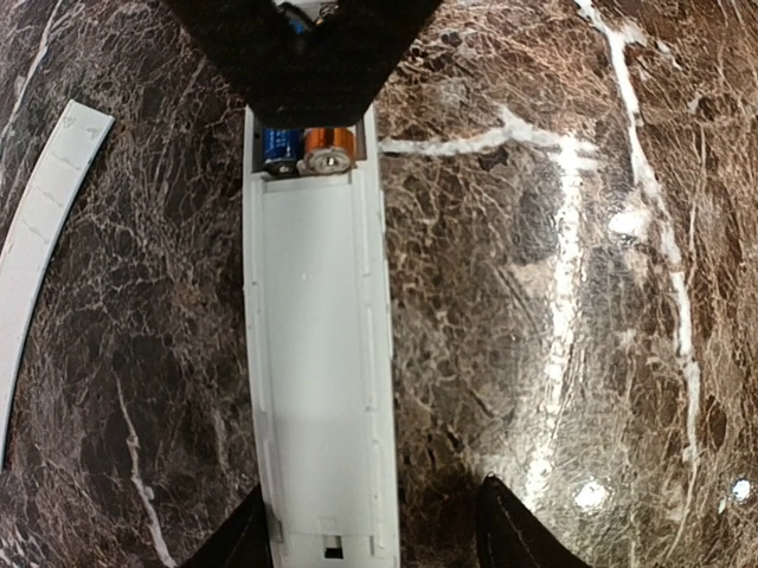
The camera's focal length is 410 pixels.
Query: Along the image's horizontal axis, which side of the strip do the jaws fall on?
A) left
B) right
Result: B)
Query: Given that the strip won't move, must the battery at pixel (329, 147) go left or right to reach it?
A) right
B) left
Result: B)
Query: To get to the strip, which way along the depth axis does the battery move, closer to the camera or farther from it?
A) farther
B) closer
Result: A)
